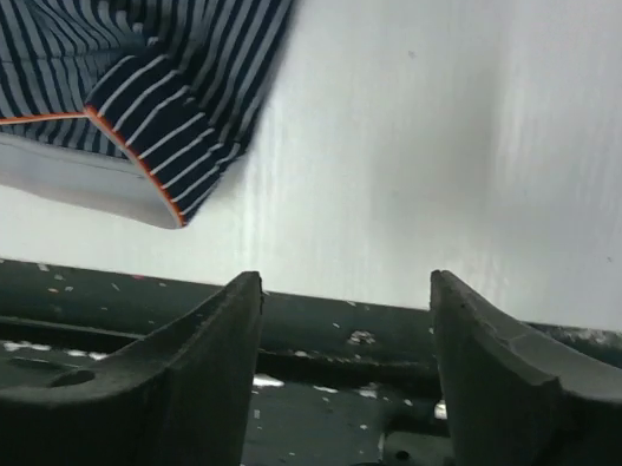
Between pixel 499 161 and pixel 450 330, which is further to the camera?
pixel 499 161

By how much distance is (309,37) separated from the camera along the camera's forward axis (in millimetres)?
192

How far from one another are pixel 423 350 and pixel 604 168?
11.3cm

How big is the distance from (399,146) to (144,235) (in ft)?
0.402

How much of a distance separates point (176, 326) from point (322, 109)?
0.399 ft

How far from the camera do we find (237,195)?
0.221 meters

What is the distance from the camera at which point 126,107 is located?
0.621ft

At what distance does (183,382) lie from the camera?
0.083m

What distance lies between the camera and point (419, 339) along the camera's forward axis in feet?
0.773

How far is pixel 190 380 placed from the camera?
87 mm

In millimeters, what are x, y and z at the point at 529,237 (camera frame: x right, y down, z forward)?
(89, 2, 200)

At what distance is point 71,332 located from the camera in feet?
0.892

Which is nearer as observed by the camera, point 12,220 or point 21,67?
point 21,67

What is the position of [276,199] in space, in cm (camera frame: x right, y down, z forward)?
(-1.4, -1.4, 21.8)

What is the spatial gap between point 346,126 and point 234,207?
61 mm

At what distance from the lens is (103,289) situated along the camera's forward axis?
0.258 m

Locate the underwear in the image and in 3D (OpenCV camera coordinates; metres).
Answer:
(64,44), at (-0.097, -0.075, 0.207)
